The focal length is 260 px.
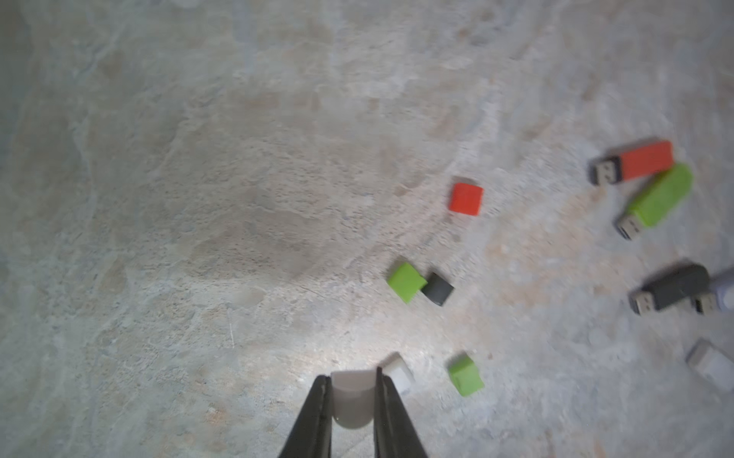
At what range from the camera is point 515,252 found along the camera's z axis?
0.543ft

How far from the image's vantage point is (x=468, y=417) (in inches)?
6.92

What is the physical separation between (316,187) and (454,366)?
0.458ft

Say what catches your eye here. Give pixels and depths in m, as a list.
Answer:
- green cap (405, 281): 0.153 m
- pale cap (352, 400): 0.080 m
- black cap (437, 288): 0.156 m
- red cap (466, 197): 0.153 m

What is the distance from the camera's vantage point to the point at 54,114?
0.129 m

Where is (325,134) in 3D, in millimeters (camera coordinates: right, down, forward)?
(-18, -56, 144)

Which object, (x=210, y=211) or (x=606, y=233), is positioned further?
(x=606, y=233)

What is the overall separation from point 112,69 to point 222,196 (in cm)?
7.7

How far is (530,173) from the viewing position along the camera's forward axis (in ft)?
0.526

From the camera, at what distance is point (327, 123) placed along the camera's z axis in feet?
0.471

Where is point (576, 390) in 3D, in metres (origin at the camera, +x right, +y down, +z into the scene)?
(0.158, 0.101, 0.184)

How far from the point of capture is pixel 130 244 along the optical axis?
0.139 metres

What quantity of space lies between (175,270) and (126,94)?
8.8cm

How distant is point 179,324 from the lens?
5.78 inches

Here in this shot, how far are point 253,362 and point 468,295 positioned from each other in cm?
13.9

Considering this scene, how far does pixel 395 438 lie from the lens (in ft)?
0.204

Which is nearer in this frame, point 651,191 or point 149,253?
point 149,253
